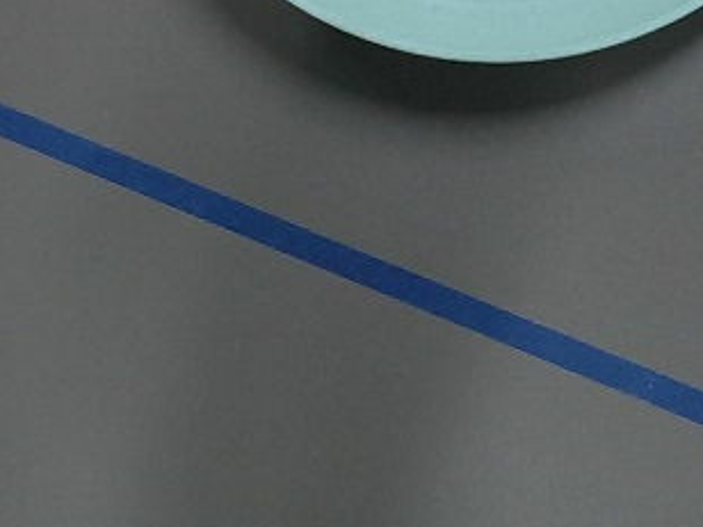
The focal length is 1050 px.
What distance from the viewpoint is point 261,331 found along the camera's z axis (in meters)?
0.34

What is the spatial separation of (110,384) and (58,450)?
1.10 inches

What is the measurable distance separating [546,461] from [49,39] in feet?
0.70

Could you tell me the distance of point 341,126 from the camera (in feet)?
1.11

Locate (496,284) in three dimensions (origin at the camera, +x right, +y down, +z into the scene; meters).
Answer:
(0.047, 0.007, 0.337)

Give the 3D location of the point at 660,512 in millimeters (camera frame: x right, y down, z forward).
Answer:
(98, 79, 334)

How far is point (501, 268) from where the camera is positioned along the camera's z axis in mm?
336

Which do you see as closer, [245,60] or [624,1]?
[624,1]

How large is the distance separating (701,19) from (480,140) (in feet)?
0.26

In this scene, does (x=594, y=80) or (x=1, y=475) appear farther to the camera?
(x=1, y=475)

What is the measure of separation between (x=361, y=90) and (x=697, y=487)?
166 millimetres

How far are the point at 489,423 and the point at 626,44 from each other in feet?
0.42

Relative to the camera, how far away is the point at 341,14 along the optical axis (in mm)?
312

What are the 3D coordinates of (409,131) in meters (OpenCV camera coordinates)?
(0.019, -0.043, 0.338)

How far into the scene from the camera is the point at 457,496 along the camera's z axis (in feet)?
1.12

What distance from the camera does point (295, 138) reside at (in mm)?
341

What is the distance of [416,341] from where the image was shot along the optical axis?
1.115 ft

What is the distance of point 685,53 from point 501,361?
0.12m

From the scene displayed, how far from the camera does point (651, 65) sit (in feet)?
1.08

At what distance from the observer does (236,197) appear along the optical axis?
344 millimetres
